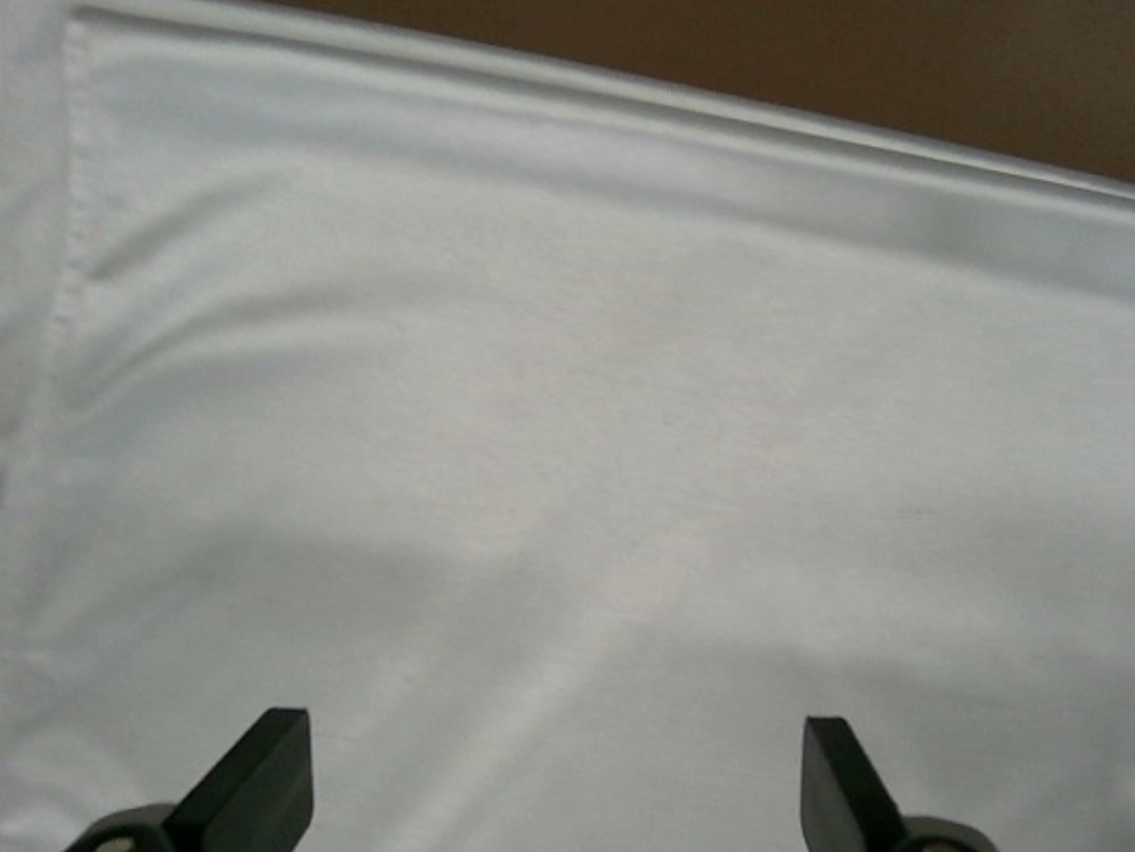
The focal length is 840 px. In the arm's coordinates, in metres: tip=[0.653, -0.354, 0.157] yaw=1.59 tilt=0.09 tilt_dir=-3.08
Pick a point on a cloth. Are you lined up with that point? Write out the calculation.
Cloth: pixel (564, 428)
Spot straight below the gripper: (587, 600)
Offset right in the image: about -0.008 m
Offset up in the image: about 0.066 m
Image right, in the arm's axes = (cos(yaw), sin(yaw)) = (cos(1.59), sin(1.59)) = (-0.019, 1.000)
Image up, in the arm's axes = (-sin(yaw), cos(yaw)) = (-1.000, -0.019)
Move = offset right * image right + offset up * image up = -0.008 * (-0.019, 1.000) + 0.066 * (-1.000, -0.019) = (-0.066, -0.009) m
Target = tip + move = (0.653, -0.354) + (-0.066, -0.009) = (0.587, -0.363) m
Distance to move = sqrt((-0.066)^2 + (-0.009)^2) = 0.067 m
Lined up (within 0.02 m)? 0.067 >= 0.02, so no
